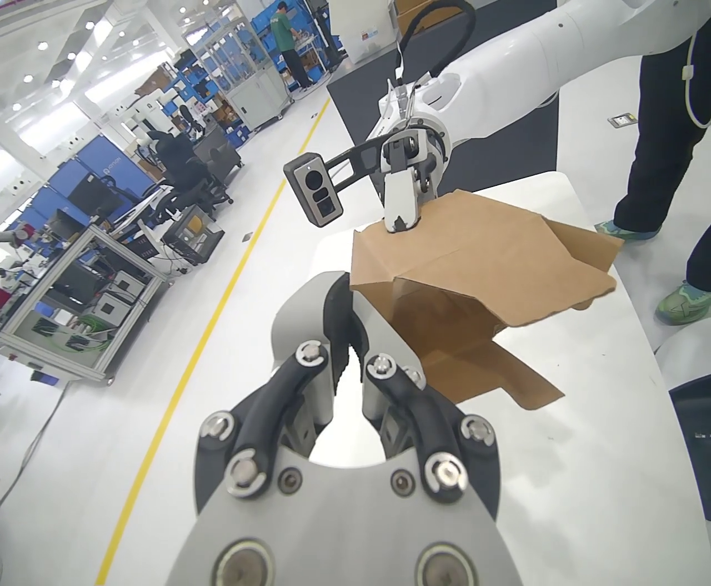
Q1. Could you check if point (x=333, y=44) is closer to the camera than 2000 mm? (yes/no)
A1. no

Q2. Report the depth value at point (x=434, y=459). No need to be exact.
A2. Estimated at 6 cm.

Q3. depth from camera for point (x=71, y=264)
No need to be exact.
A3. Looks like 263 cm.

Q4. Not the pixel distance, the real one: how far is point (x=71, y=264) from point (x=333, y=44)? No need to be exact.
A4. The distance is about 612 cm.

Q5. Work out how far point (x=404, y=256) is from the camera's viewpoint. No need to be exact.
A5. I'd say 15 cm.

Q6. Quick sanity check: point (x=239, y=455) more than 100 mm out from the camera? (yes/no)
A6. no

